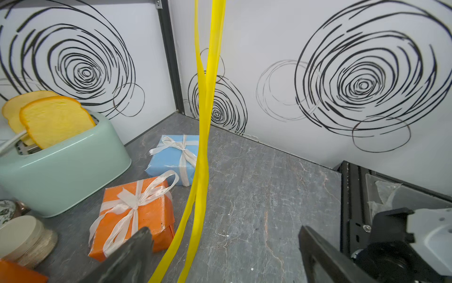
<question>How far must the fingertips go to be at the smaller orange cube near (137,208)?</question>
<answer>The fingertips are 303mm from the smaller orange cube near (137,208).</answer>
<question>How far must the fingertips go to be at the light-blue box near (174,156)?</question>
<answer>The fingertips are 370mm from the light-blue box near (174,156).</answer>
